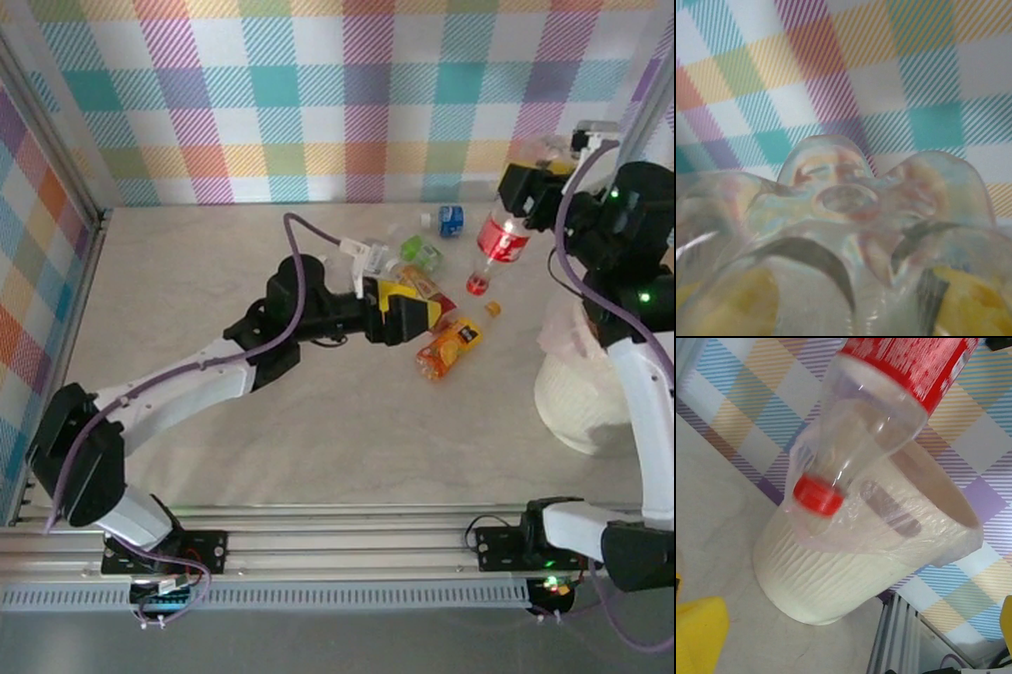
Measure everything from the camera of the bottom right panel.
> How far away from the viewer does the cream bin at (851, 569) sit? A rough figure will do.
Roughly 36 centimeters.
> What's the distance between the spot at pixel (996, 640) and the cream bin at (851, 569)? A rough figure will do.
Roughly 54 centimeters.
> What depth would a depth sensor at the camera report for the spot at pixel (864, 604)? A rough figure will do.
Roughly 58 centimeters.
